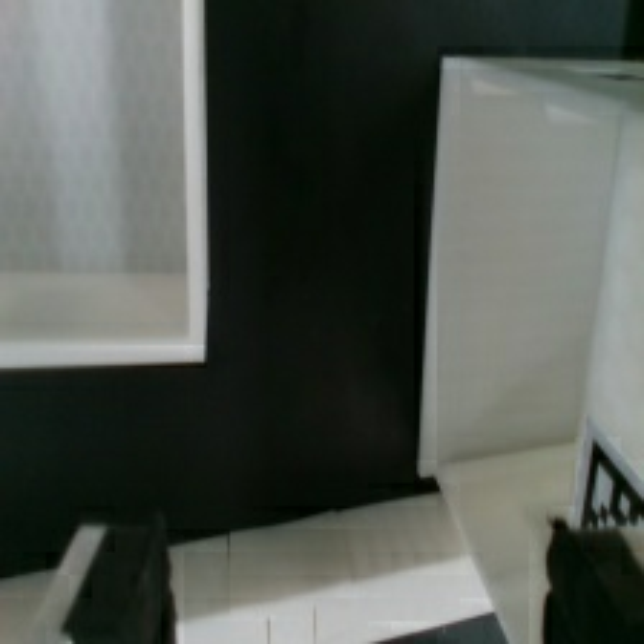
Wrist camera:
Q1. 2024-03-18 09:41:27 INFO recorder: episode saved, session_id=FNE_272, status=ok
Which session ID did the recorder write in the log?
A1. The session ID in the log is FNE_272.

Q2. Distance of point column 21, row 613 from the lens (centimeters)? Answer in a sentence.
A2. From the viewpoint of this photo, point column 21, row 613 is 19.1 cm away.

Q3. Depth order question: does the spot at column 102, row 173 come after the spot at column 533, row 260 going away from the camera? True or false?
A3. false

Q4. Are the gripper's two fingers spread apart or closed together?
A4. Spread apart

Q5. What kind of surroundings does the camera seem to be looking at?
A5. It is looking at a dark black surface with white, box-like structures around it.

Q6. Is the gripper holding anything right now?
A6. No, there is nothing between the gripper's fingers.

